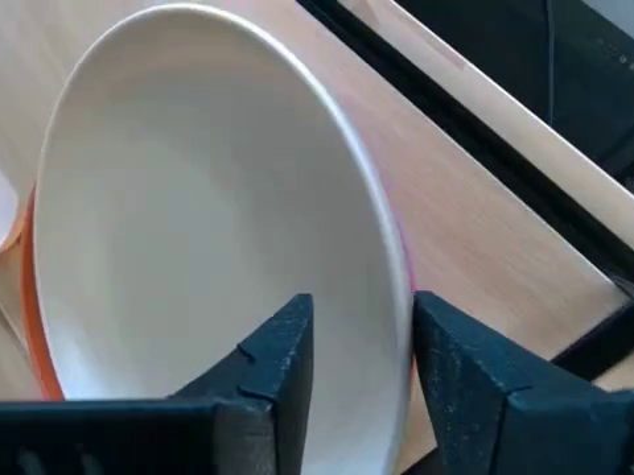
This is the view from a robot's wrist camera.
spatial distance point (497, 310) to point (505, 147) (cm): 16
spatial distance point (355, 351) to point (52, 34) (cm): 26
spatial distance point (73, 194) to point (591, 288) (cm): 21
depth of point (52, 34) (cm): 25
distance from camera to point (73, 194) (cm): 19
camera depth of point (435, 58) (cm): 30
